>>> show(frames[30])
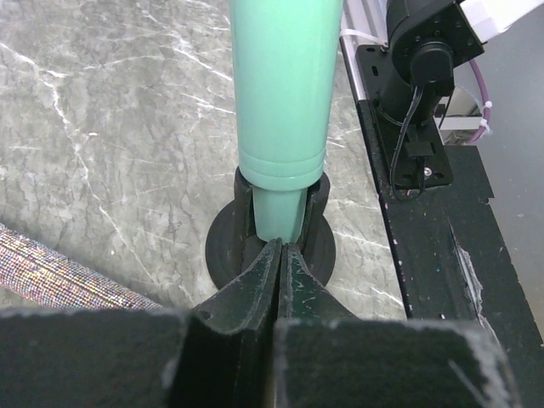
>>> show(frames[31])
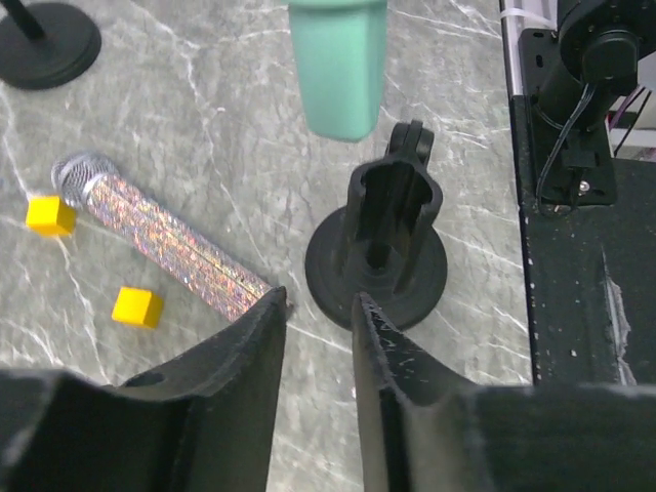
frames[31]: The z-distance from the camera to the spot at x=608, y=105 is 35 cm.
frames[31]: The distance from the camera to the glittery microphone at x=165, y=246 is 34 cm.
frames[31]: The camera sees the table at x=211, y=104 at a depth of 44 cm.
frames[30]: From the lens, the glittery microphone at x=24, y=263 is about 28 cm away.
